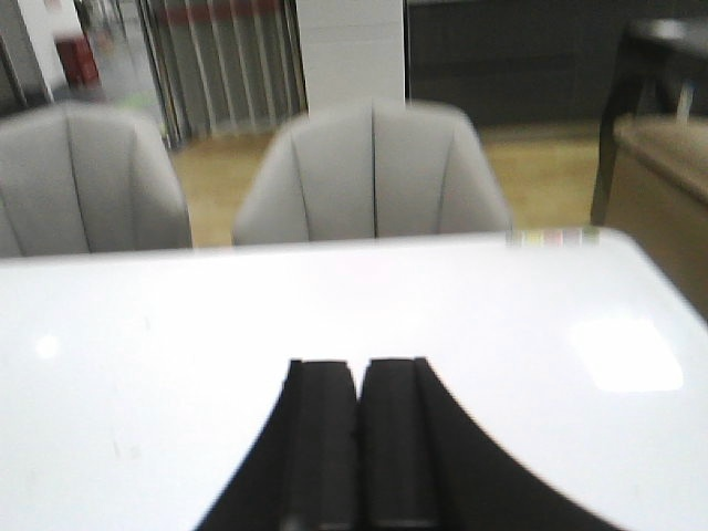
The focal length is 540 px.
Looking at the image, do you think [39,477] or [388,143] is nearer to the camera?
[39,477]

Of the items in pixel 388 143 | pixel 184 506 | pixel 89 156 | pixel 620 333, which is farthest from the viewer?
pixel 89 156

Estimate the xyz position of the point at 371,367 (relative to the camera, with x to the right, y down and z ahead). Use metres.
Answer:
(0.004, 0.024, 0.114)

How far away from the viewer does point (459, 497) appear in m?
0.07

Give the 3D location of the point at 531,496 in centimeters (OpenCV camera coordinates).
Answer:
(2.5, 3.4, 7.6)

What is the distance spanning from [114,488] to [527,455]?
1.217 ft

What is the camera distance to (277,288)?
749 millimetres

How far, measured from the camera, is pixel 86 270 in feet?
2.73

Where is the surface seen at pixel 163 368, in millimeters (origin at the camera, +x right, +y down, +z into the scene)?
(-214, 133, 625)

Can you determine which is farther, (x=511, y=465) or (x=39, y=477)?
(x=39, y=477)

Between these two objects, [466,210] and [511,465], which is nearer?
[511,465]

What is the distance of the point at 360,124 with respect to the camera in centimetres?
101.0

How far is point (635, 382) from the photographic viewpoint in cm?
55.7

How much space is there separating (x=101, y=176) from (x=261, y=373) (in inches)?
28.92

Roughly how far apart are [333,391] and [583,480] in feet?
1.46

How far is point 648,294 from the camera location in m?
0.68

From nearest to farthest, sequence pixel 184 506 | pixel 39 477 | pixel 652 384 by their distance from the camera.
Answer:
pixel 184 506 → pixel 39 477 → pixel 652 384

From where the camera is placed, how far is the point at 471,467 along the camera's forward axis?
3.20 inches

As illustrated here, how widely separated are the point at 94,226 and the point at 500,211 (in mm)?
843

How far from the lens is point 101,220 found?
1166 millimetres

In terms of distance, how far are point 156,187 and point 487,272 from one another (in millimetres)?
663

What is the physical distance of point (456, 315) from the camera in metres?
0.67

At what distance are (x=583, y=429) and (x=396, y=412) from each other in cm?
48.1
